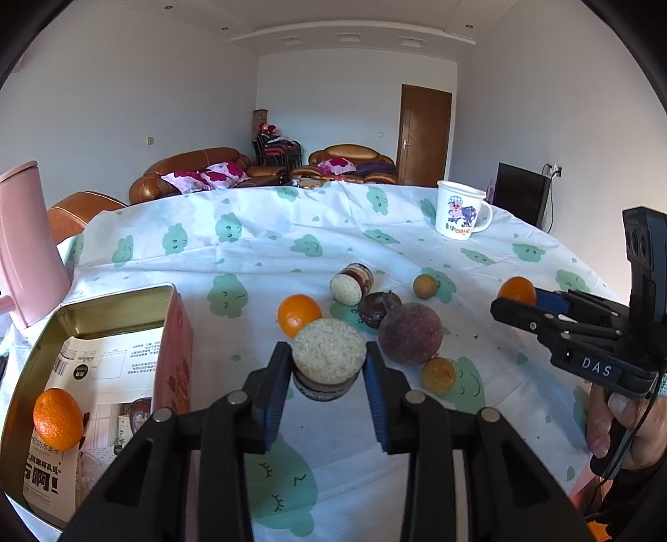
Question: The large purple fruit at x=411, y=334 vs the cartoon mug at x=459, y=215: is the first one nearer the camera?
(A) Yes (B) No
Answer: (A) Yes

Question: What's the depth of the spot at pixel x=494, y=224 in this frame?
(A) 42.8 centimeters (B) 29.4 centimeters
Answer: (A) 42.8 centimeters

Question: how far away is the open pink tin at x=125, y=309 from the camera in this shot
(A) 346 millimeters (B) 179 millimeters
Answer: (B) 179 millimeters

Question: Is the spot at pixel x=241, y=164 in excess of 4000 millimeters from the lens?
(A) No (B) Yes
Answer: (A) No

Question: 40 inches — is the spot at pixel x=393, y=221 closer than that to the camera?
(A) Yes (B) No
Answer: (A) Yes

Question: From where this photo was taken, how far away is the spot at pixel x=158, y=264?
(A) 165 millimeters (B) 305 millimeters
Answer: (B) 305 millimeters

